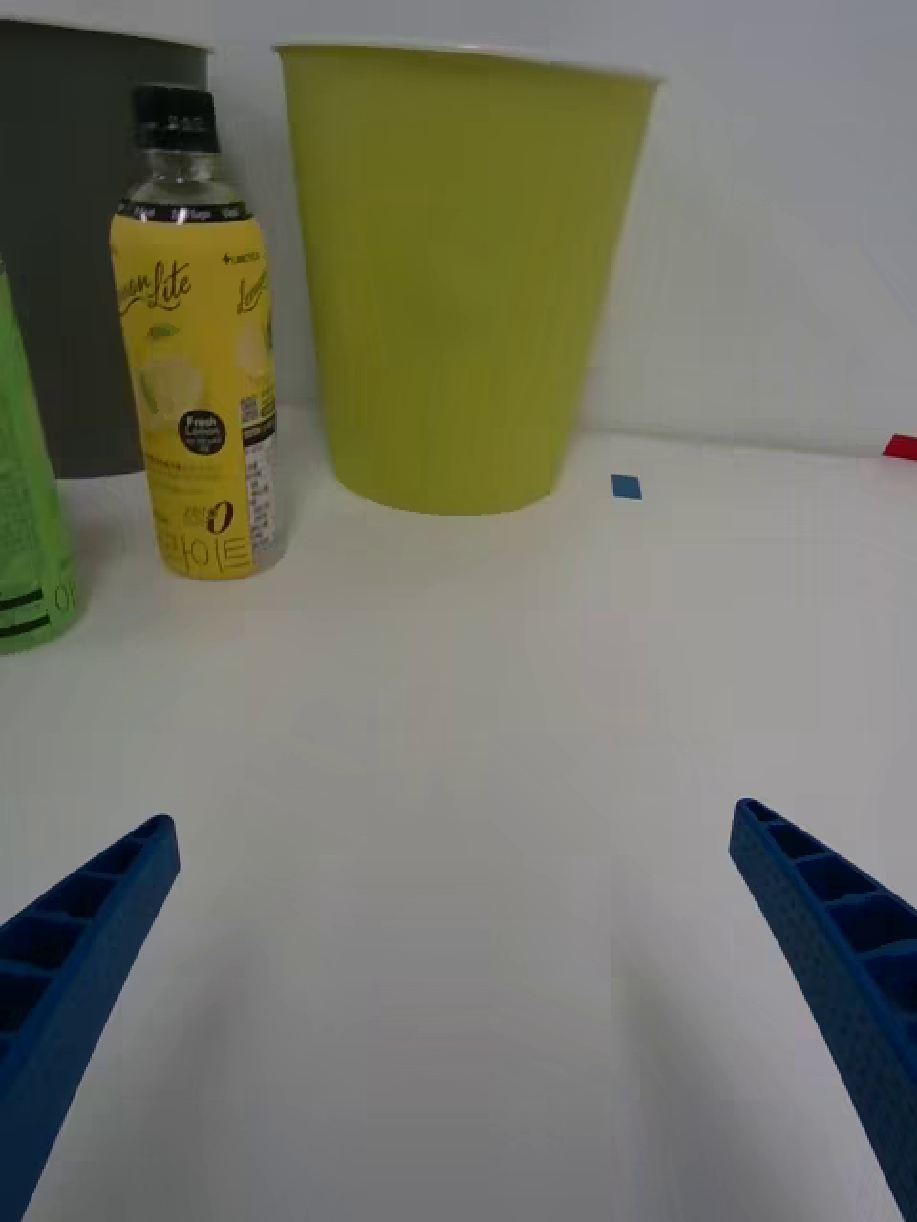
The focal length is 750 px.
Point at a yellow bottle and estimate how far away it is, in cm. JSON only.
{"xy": [197, 363], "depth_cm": 31.6}
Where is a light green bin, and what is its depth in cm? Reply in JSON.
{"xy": [461, 270], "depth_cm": 37.2}
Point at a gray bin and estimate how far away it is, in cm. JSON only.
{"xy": [67, 249], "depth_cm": 39.2}
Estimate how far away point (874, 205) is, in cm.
49.2
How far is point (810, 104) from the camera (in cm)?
46.3
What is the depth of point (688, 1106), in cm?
19.2
